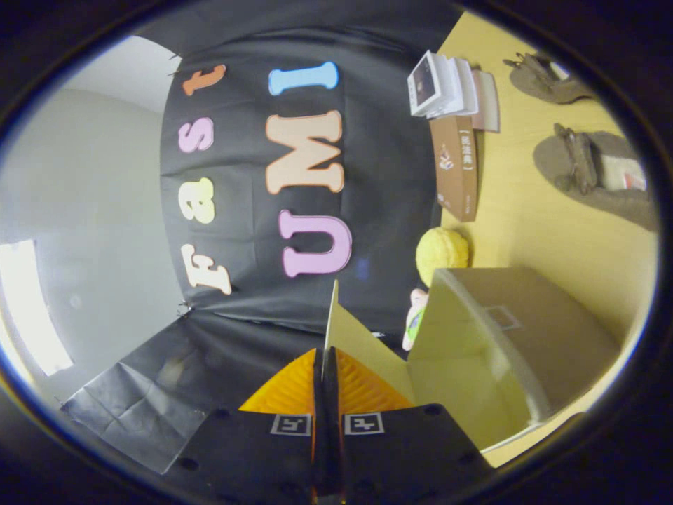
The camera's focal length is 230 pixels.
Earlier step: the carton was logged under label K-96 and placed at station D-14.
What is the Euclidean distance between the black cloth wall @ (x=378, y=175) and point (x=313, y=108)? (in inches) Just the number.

16.0

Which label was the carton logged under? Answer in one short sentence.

The carton was logged under label K-96.

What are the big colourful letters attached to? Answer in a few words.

A black cloth

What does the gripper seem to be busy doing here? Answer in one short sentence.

It seems to be opening or closing a flap of a box.

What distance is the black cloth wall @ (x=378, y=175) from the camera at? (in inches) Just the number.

32.3

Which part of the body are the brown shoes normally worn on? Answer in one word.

Feet

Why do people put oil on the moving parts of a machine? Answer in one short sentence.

Oil reduces friction and wear between the moving parts.

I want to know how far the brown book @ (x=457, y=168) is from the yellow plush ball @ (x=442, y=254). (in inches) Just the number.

9.0

